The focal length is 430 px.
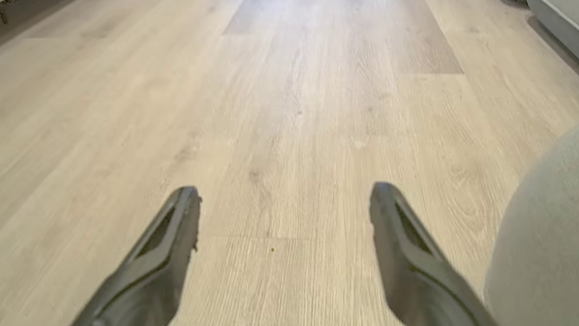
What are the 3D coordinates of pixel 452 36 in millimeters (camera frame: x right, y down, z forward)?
(524, -402, 1370)

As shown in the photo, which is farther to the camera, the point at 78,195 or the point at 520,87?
the point at 520,87

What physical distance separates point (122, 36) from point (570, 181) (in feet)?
4.945

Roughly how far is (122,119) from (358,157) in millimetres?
591

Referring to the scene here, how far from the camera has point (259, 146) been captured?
94.7 cm

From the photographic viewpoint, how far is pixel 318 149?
3.054 feet

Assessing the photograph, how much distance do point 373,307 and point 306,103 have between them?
58.4 cm

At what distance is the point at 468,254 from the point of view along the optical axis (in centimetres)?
68.7

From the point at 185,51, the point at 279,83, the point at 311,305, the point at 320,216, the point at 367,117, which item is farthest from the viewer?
the point at 185,51

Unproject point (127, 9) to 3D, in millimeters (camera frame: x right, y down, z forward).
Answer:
(-688, -646, 1778)

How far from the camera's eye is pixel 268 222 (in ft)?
2.504

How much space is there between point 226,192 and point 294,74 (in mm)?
516

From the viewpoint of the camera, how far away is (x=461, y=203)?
2.541 ft

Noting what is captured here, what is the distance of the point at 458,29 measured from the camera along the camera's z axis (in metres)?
1.430

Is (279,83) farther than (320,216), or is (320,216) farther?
(279,83)

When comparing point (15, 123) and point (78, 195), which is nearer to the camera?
point (78, 195)

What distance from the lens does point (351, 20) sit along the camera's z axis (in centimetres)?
154.4

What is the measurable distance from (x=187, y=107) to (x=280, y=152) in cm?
32.0

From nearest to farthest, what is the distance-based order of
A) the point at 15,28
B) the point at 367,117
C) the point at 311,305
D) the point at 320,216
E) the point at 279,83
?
the point at 311,305 < the point at 320,216 < the point at 367,117 < the point at 279,83 < the point at 15,28

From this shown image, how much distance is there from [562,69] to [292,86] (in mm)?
722

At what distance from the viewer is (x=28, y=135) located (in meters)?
1.024

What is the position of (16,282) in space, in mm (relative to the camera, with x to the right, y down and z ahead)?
(-430, 188, 684)

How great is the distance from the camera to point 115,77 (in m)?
1.254
